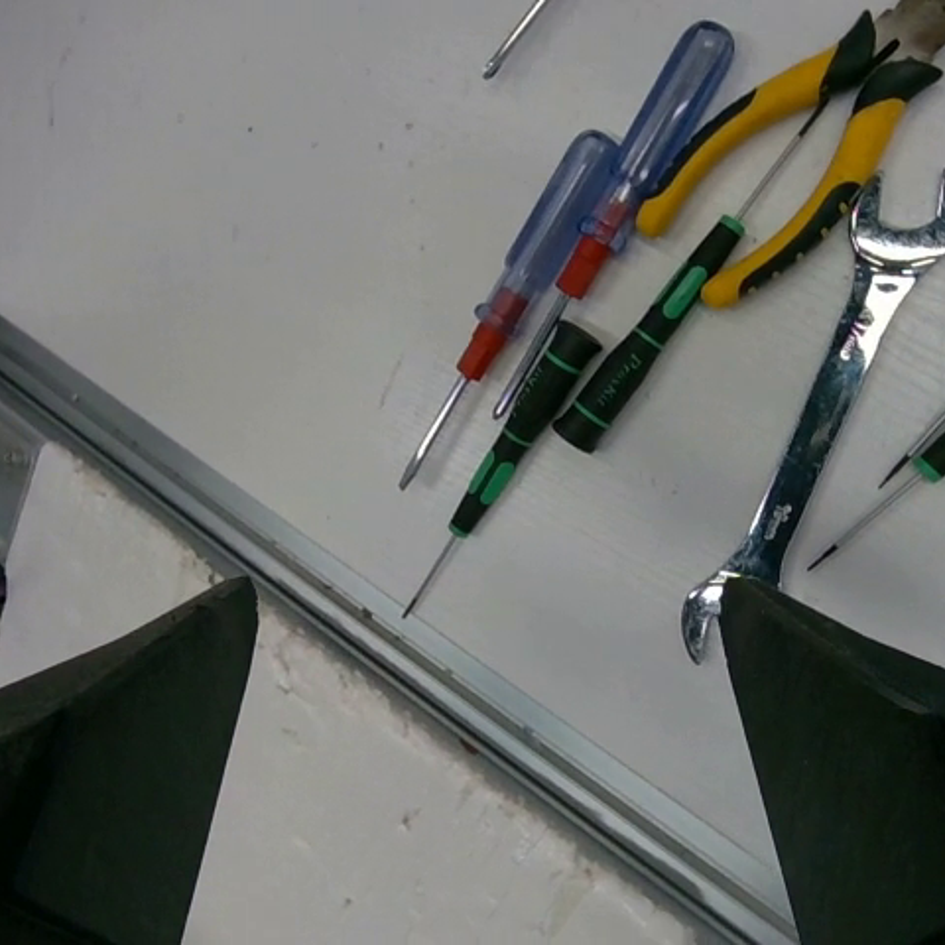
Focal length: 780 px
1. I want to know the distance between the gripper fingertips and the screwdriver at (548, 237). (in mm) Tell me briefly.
Looks like 181 millimeters.
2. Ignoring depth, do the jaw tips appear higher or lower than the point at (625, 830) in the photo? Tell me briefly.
The jaw tips are higher in the photo.
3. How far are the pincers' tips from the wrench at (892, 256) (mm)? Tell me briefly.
Roughly 192 millimeters.
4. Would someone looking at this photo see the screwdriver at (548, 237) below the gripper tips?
No.
